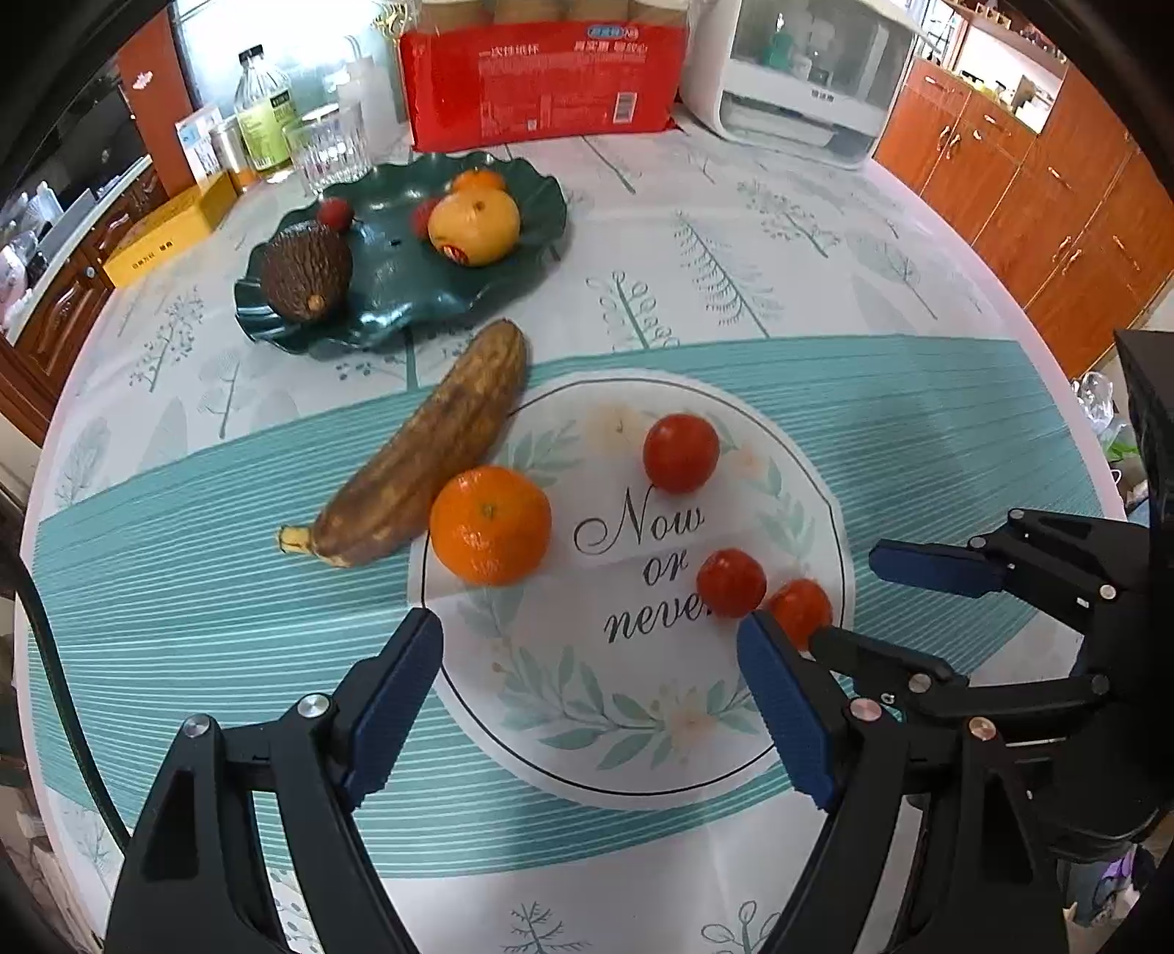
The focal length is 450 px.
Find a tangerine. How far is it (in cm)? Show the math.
Pixel: (490, 525)
Endpoints: (429, 526), (551, 526)
Size in the image = 551 - 429 = 122 px
Physical size ≈ 4.5 cm
Distance = focal length * physical size / size in the image = 450 * 4.5 / 122 = 16.6 cm
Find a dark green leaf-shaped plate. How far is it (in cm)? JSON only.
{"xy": [397, 294], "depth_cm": 24.2}
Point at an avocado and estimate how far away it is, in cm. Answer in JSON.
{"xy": [307, 274], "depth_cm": 19.3}
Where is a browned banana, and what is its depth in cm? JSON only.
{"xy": [434, 441], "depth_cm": 17.0}
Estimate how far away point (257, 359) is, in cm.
22.6
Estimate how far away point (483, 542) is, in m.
0.154
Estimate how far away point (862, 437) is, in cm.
22.4
